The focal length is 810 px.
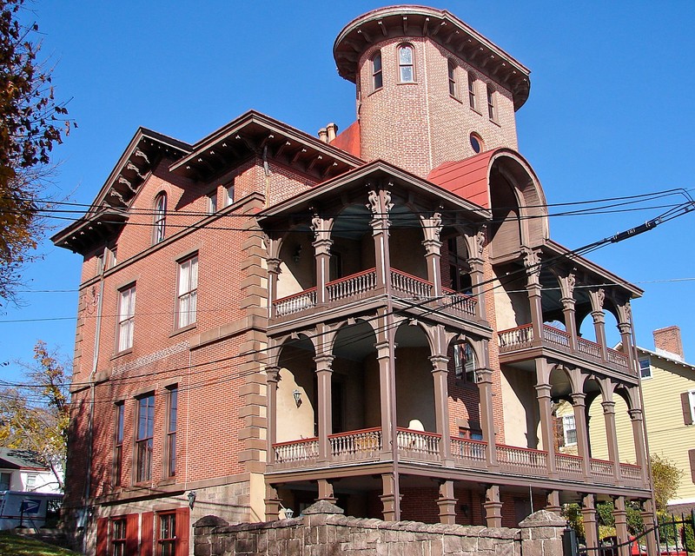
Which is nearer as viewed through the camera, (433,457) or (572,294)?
(433,457)

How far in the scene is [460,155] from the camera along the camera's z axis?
3047cm

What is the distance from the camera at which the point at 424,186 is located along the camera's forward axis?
73.6 ft

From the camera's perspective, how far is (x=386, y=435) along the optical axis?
1969 centimetres

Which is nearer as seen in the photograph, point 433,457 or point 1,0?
point 1,0

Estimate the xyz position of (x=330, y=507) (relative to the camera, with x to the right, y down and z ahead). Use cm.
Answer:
(-30, 408, 1431)

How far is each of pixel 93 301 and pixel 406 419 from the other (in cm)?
1429

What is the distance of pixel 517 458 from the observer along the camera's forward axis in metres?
23.8

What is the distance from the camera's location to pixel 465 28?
31.5 meters

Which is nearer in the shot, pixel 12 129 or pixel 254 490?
pixel 12 129

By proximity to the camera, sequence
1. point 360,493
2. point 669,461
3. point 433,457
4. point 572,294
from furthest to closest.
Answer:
point 669,461
point 572,294
point 360,493
point 433,457

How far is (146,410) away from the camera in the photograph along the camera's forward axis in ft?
88.2

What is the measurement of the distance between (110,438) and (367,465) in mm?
12067

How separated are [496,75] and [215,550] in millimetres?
24176

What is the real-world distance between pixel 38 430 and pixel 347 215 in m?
36.1

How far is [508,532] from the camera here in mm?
14555

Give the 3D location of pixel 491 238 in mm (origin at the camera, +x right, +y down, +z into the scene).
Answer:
(5050, -1388, 28344)

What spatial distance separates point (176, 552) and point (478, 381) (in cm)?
1000

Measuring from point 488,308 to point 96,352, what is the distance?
47.5 ft

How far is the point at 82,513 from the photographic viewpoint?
28266 mm

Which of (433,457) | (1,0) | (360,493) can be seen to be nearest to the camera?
(1,0)

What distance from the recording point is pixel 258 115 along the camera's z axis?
23484 millimetres

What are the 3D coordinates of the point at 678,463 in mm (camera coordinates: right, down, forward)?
(16346, 9172, 39906)
